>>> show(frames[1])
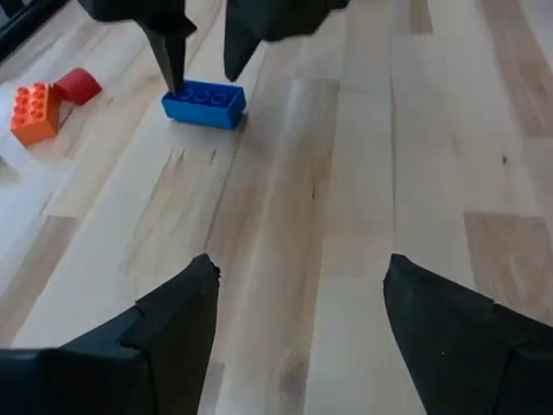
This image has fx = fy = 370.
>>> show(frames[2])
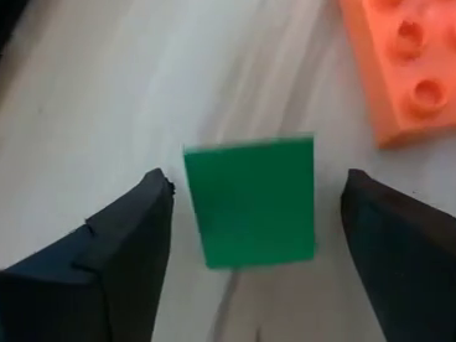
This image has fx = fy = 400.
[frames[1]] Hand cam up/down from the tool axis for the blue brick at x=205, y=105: up
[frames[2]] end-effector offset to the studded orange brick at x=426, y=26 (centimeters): 4.1 right, then 4.4 up, then 0.4 forward
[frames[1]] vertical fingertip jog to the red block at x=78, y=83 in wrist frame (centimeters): 4.9 up
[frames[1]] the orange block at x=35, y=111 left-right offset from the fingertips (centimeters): 21.6 left
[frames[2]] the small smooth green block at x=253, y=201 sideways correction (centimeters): 0.2 left
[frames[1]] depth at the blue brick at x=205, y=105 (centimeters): 30.5
